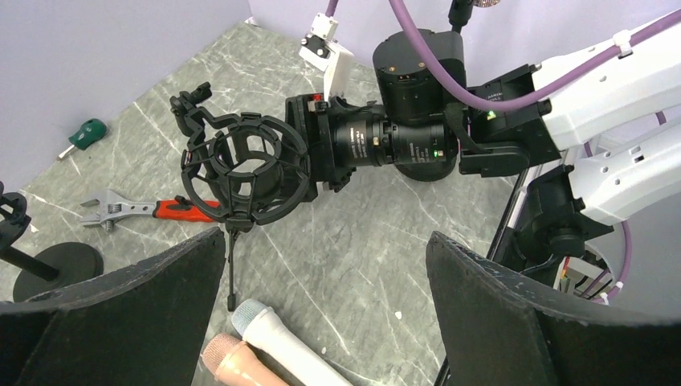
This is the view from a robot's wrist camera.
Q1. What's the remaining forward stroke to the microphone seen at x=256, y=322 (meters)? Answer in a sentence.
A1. In the gripper's forward direction, the gap from the tips to the microphone seen at x=256, y=322 measures 0.060 m.

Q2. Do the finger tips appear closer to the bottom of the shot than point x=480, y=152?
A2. Yes.

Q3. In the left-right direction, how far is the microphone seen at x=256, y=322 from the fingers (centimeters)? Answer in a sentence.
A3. To be in line with the microphone seen at x=256, y=322, the fingertips should slide 9.2 cm to the left.

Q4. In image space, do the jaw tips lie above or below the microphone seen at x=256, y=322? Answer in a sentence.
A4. In the frame, the jaw tips are above the microphone seen at x=256, y=322.

